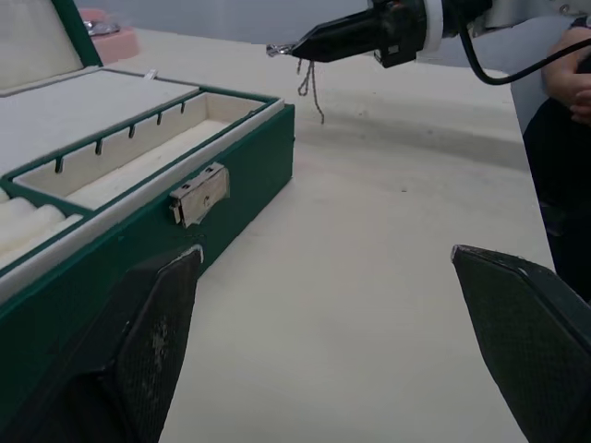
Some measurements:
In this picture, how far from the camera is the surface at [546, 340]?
Roughly 6.4 cm
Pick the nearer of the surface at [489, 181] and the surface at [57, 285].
The surface at [57, 285]
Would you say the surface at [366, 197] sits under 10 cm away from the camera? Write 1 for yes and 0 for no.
0
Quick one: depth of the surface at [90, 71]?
Roughly 28.1 cm
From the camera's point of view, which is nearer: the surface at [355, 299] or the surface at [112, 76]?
The surface at [355, 299]
